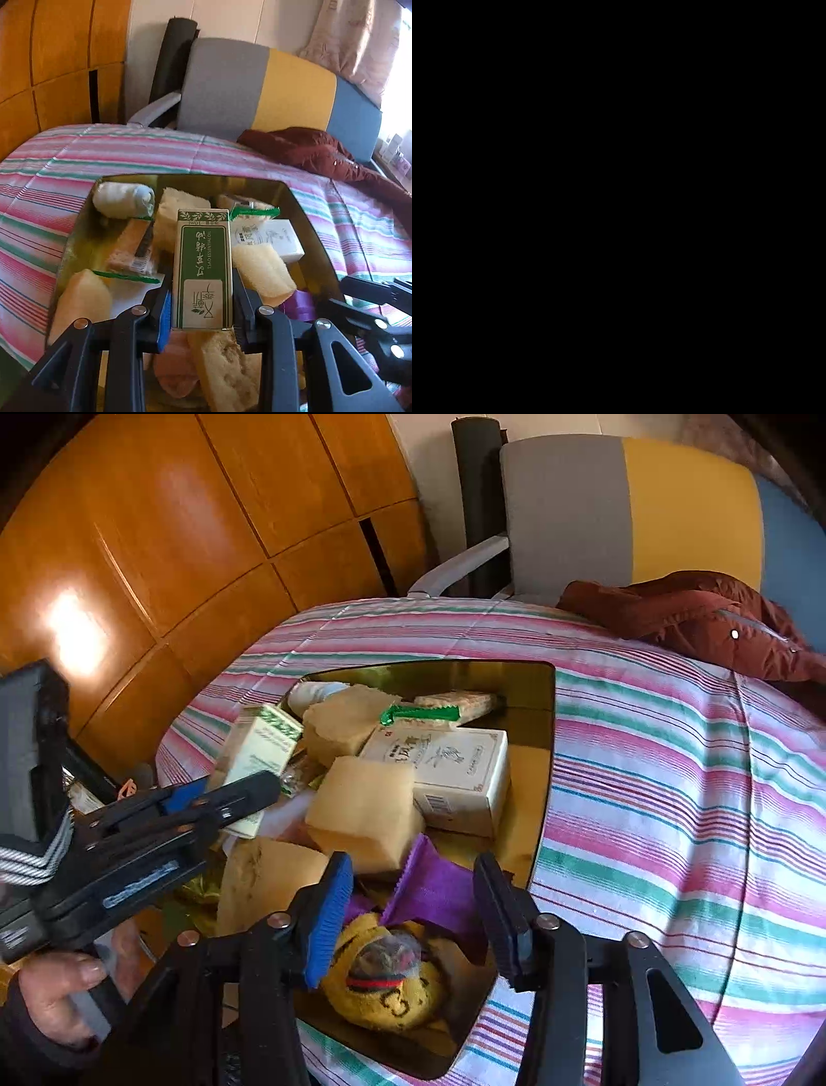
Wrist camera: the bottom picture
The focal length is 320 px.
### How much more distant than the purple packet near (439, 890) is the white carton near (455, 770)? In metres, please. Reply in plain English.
With the purple packet near (439, 890) set to zero depth, the white carton near (455, 770) sits at 0.030 m.

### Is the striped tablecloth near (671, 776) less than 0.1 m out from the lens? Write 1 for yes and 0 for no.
0

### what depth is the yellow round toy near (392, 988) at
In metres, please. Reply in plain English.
The depth at the yellow round toy near (392, 988) is 0.117 m.

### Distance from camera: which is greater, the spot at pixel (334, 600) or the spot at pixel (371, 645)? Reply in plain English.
Between the spot at pixel (334, 600) and the spot at pixel (371, 645), the object deeper in the scene is the spot at pixel (334, 600).

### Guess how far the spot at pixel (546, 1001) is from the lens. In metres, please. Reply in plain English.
Relative to the camera, the spot at pixel (546, 1001) sits at a depth of 0.047 m.

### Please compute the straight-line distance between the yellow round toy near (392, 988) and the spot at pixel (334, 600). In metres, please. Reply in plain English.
The distance separating the yellow round toy near (392, 988) and the spot at pixel (334, 600) is roughly 1.069 m.

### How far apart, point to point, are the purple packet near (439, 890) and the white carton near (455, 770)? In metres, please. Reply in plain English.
The Euclidean distance from the purple packet near (439, 890) to the white carton near (455, 770) measures 0.070 m.

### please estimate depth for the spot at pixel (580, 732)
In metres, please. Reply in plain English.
The depth of the spot at pixel (580, 732) is 0.236 m.

